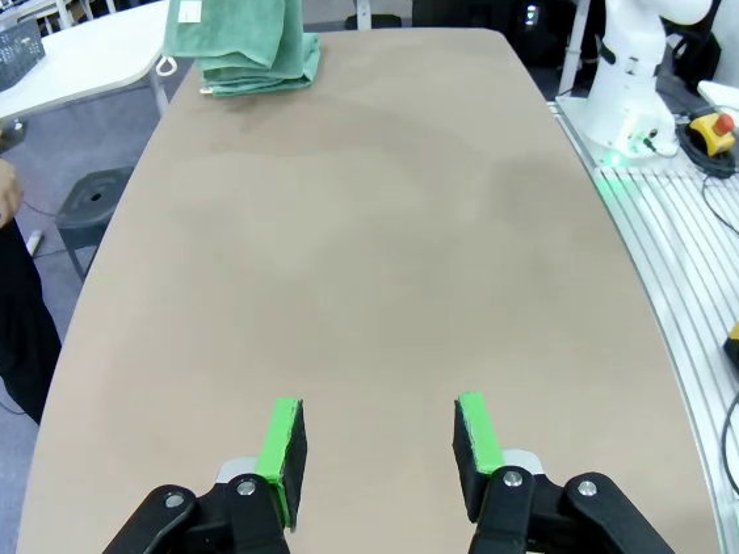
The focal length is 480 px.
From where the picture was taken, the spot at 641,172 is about 30.2 inches away.
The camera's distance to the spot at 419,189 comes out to 21.1 inches.
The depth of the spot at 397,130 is 24.3 inches.
